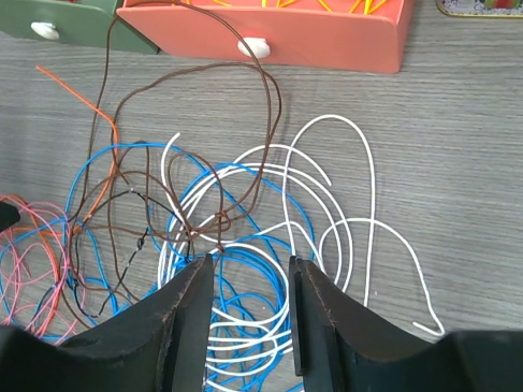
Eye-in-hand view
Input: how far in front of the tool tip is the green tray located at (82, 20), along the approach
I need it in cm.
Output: 23.2
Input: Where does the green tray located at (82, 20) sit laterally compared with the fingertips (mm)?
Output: left by 131
